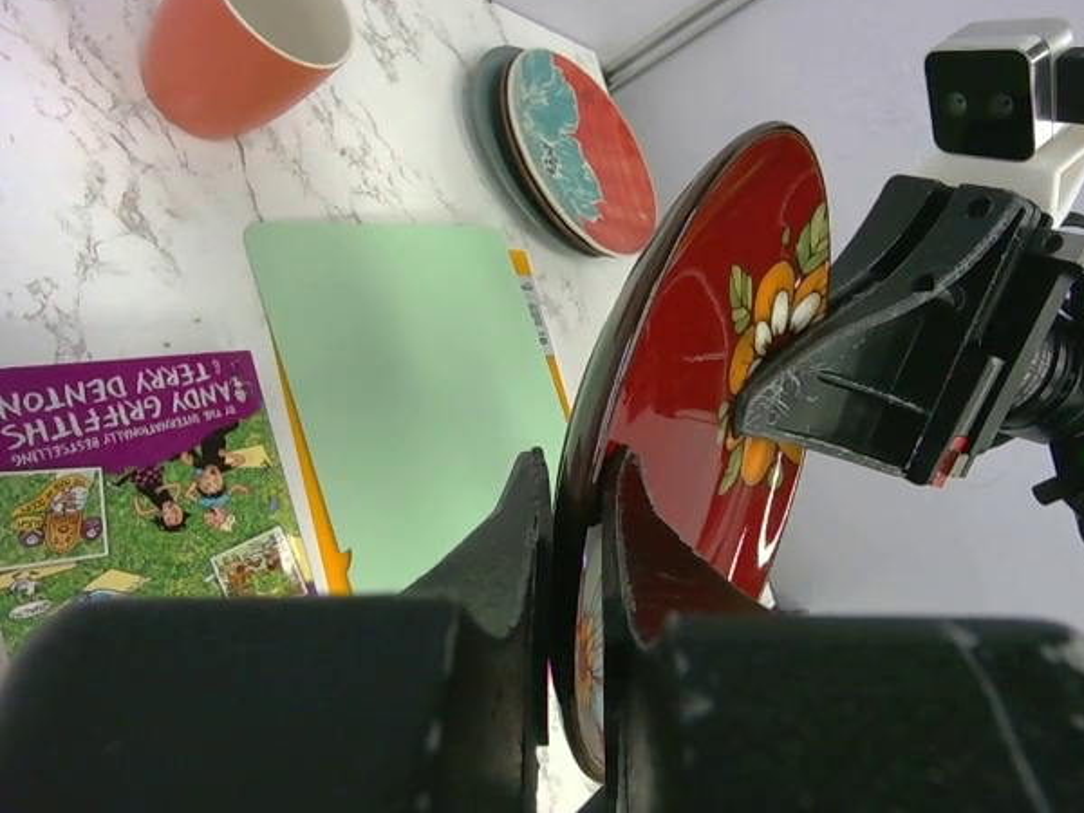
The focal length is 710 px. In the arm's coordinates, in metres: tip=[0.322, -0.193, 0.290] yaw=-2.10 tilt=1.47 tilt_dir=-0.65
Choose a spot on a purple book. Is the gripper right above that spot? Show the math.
Purple book: pixel (141, 477)
Spot straight below the gripper: (105, 637)
Error right in the picture ≈ -0.013 m (measured parallel to the ground, though from here the point appears right of the landing spot)
Error up in the picture ≈ 0.063 m
Picture right, in the arm's axes = (cos(yaw), sin(yaw)) = (cos(-2.10), sin(-2.10)) = (-0.505, -0.863)
Picture up, in the arm's axes = (-sin(yaw), cos(yaw)) = (0.863, -0.505)
Move = error right × picture right + error up × picture up = -0.013 × (-0.505, -0.863) + 0.063 × (0.863, -0.505) = (0.061, -0.021) m
Target = tip + move = (0.322, -0.193) + (0.061, -0.021) = (0.383, -0.214) m
Distance to move = √(0.061² + (-0.021)²) = 0.065 m
Lined up (within 0.02 m)? 0.065 ≥ 0.02, so no
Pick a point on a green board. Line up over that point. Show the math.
Green board: pixel (400, 324)
Spot straight below the gripper: (105, 637)
Error right in the picture ≈ 0.111 m
Error up in the picture ≈ 0.220 m
Picture right, in the arm's axes = (cos(yaw), sin(yaw)) = (cos(-2.10), sin(-2.10)) = (-0.505, -0.863)
Picture up, in the arm's axes = (-sin(yaw), cos(yaw)) = (0.863, -0.505)
Move = error right × picture right + error up × picture up = 0.111 × (-0.505, -0.863) + 0.220 × (0.863, -0.505) = (0.134, -0.207) m
Target = tip + move = (0.322, -0.193) + (0.134, -0.207) = (0.456, -0.400) m
Distance to move = √(0.134² + (-0.207)²) = 0.247 m
Lined up before the move (within 0.02 m)? 0.247 ≥ 0.02, so no
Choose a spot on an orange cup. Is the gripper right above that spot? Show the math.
Orange cup: pixel (223, 62)
Spot straight below the gripper: (105, 637)
Error right in the picture ≈ -0.056 m (measured parallel to the ground, though from here the point appears right of the landing spot)
Error up in the picture ≈ 0.260 m
Picture right, in the arm's axes = (cos(yaw), sin(yaw)) = (cos(-2.10), sin(-2.10)) = (-0.505, -0.863)
Picture up, in the arm's axes = (-sin(yaw), cos(yaw)) = (0.863, -0.505)
Move = error right × picture right + error up × picture up = -0.056 × (-0.505, -0.863) + 0.260 × (0.863, -0.505) = (0.253, -0.083) m
Target = tip + move = (0.322, -0.193) + (0.253, -0.083) = (0.575, -0.276) m
Distance to move = √(0.253² + (-0.083)²) = 0.266 m
Lined up (within 0.02 m)? 0.266 ≥ 0.02, so no
